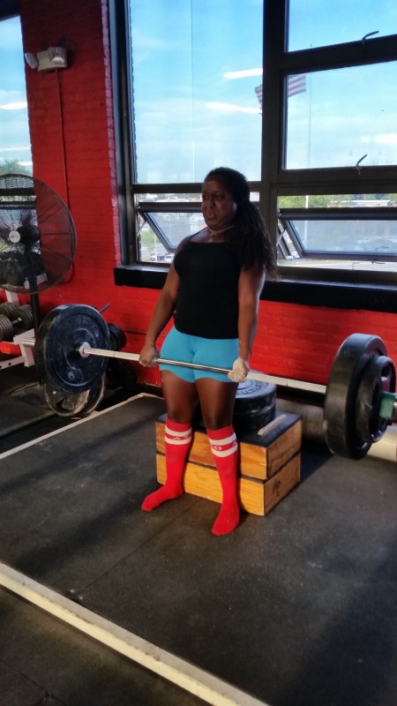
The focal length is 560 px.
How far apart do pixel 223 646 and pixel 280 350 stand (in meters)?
1.77

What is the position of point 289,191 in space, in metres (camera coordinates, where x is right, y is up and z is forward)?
(0.48, 0.84, 2.93)

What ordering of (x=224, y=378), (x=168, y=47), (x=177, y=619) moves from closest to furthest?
(x=177, y=619)
(x=224, y=378)
(x=168, y=47)

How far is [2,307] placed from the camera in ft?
12.5

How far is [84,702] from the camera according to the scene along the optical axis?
139cm

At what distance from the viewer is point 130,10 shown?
10.9ft

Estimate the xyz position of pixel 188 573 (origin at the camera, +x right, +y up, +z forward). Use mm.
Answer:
(-33, -723, 1837)

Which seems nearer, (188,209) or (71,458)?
(71,458)

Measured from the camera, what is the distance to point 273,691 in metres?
1.39

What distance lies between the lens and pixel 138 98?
11.2 ft

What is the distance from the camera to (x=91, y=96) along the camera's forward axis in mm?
3383

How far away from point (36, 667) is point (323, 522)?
1117 mm

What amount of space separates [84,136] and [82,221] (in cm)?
52

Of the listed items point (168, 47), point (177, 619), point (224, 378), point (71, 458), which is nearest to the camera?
point (177, 619)

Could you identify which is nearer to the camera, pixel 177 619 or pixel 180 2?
pixel 177 619

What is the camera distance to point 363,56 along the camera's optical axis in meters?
2.58

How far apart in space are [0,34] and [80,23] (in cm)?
107

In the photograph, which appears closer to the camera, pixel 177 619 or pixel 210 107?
pixel 177 619

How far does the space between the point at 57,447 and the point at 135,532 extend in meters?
0.87

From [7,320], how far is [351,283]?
87.2 inches

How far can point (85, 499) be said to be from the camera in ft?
7.57

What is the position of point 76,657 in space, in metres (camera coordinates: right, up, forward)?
(-0.33, -0.83, 1.53)

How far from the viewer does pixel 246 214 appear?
75.6 inches
